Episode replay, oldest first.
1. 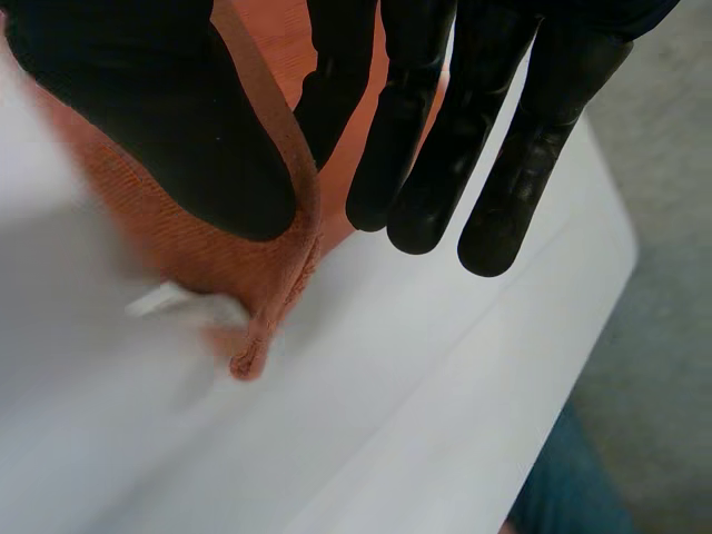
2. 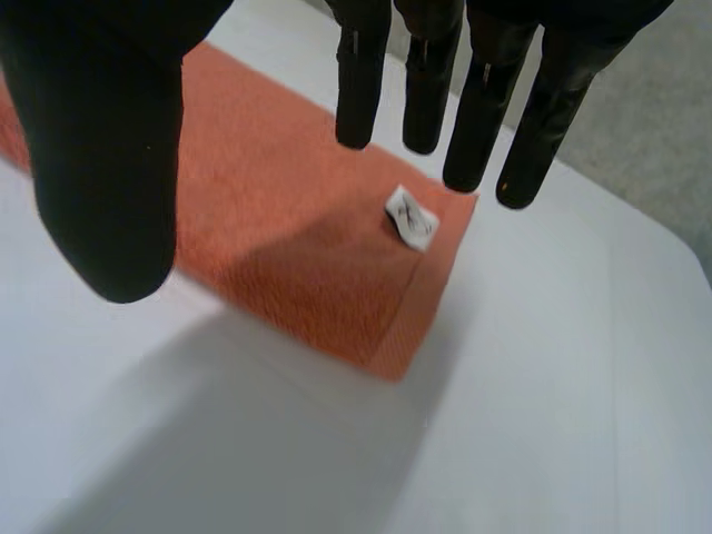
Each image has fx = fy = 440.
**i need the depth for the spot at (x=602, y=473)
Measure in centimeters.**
The depth is 19.8 centimeters.

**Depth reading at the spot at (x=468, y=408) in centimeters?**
Somewhere near 19.1 centimeters.

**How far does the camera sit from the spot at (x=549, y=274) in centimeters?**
It's 31.0 centimeters away.

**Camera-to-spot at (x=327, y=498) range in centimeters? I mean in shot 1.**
It's 23.9 centimeters away.

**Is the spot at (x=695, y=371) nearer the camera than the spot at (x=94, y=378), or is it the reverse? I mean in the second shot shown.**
The spot at (x=94, y=378) is in front.

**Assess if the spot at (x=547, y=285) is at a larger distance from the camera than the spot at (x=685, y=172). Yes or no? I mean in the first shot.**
No.

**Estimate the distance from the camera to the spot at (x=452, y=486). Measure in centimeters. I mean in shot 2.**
Its depth is about 16.1 centimeters.

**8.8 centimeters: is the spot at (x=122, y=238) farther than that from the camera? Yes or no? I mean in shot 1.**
Yes.

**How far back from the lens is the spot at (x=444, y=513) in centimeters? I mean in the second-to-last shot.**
Approximately 29.1 centimeters.

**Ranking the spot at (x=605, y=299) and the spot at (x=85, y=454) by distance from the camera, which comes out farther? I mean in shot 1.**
It would be the spot at (x=605, y=299).

